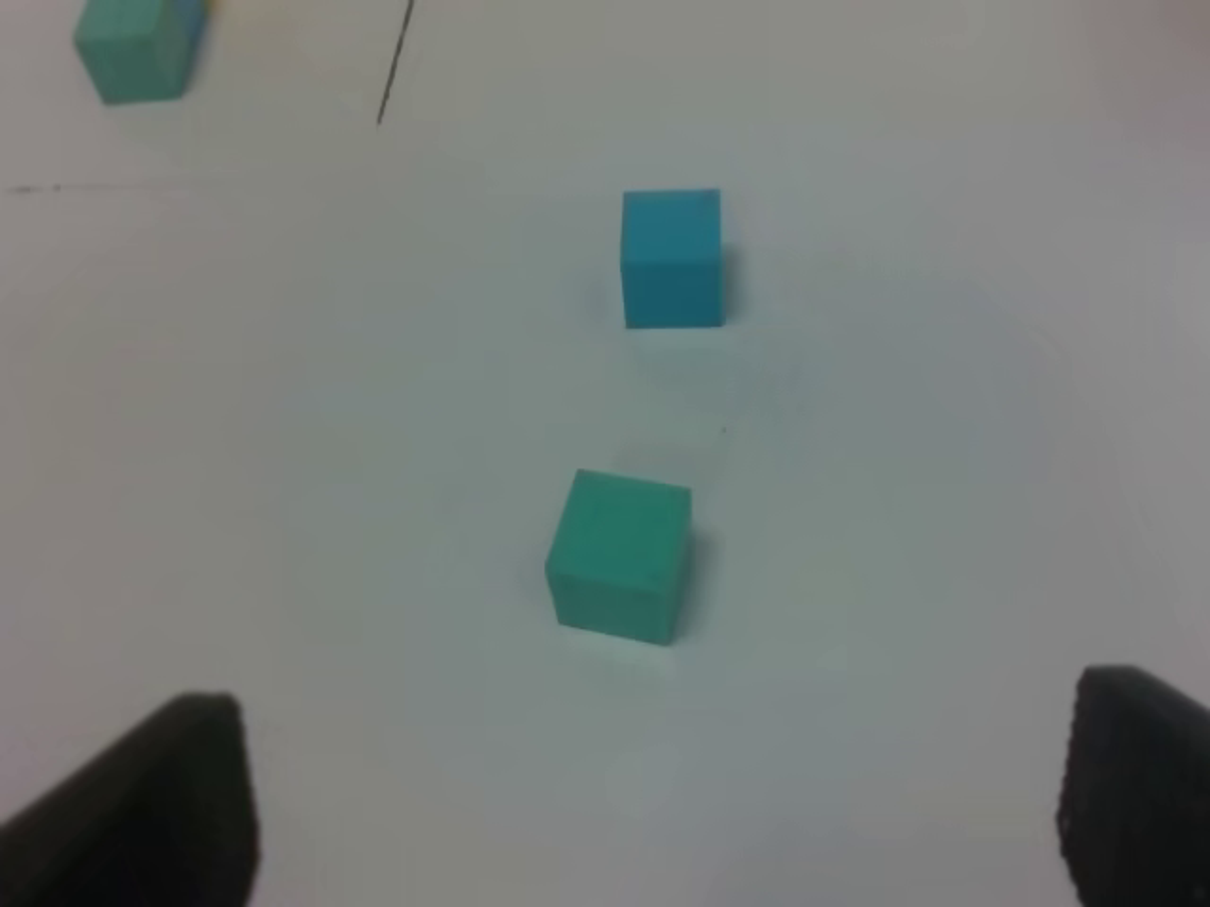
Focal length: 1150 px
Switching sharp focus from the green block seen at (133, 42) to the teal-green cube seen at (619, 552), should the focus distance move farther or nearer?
nearer
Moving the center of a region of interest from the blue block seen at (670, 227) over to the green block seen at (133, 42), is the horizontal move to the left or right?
left
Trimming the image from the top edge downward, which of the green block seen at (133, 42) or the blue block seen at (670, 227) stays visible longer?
the blue block
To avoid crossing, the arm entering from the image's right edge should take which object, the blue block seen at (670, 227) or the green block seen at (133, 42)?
the blue block
